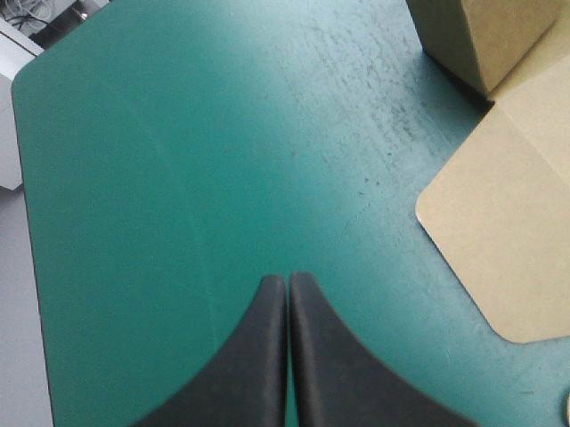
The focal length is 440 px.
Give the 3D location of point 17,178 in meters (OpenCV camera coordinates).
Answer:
(-1.015, -0.051, 1.707)

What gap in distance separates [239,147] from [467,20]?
238 millimetres

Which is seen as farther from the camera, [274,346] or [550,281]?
[550,281]

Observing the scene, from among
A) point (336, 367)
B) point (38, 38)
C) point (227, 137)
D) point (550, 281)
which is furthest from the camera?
point (38, 38)

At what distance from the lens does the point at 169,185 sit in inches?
18.48

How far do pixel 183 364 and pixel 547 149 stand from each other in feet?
1.142

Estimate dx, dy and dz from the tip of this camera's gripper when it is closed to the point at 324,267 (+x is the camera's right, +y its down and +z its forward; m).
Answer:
(0.035, 0.033, 0.255)

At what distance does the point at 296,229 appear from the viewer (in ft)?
1.304

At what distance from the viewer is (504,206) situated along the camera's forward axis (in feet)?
1.109

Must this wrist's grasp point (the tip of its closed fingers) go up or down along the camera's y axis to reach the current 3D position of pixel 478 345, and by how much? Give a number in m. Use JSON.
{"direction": "down", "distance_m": 0.077}

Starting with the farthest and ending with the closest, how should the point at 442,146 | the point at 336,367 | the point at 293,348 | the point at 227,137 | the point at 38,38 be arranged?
the point at 38,38
the point at 227,137
the point at 442,146
the point at 293,348
the point at 336,367

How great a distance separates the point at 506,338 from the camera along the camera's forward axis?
308 millimetres

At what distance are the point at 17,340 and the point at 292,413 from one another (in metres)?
1.522

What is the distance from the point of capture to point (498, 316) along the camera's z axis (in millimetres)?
314

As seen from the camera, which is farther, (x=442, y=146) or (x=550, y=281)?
(x=442, y=146)

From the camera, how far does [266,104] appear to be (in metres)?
0.459

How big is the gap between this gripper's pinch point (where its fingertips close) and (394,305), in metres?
0.246

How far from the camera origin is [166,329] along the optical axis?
1.349ft

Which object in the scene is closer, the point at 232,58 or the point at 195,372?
the point at 195,372

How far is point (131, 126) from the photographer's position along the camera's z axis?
1.710ft

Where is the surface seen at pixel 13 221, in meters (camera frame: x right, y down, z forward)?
(-1.040, 0.118, 1.726)

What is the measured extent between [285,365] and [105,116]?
0.514 meters

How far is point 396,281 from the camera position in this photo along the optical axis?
0.349 metres

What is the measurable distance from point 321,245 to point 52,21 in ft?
6.444

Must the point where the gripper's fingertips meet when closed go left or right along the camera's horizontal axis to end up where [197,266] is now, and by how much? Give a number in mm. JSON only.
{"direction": "left", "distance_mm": 83}

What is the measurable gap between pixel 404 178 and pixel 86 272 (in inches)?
13.34

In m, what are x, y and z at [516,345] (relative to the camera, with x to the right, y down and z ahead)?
(0.160, 0.106, 0.305)
